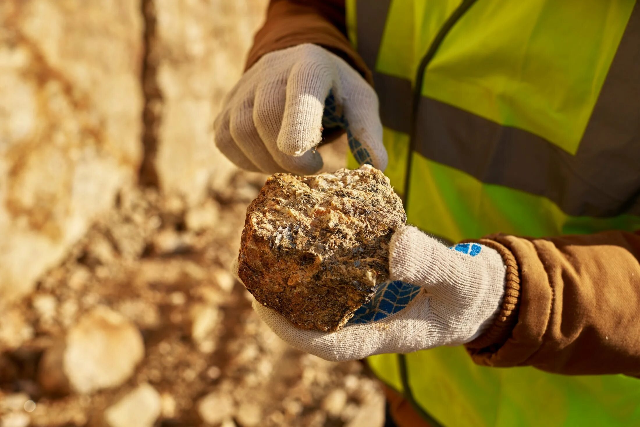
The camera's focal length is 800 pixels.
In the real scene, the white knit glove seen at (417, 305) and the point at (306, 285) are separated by 0.084 meters, point to point.
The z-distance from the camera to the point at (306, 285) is 0.580 meters.
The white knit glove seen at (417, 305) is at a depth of 0.593 meters.
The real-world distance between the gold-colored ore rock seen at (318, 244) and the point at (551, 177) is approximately 0.207 meters.
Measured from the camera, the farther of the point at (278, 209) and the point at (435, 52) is the point at (435, 52).
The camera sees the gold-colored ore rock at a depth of 0.573 meters.
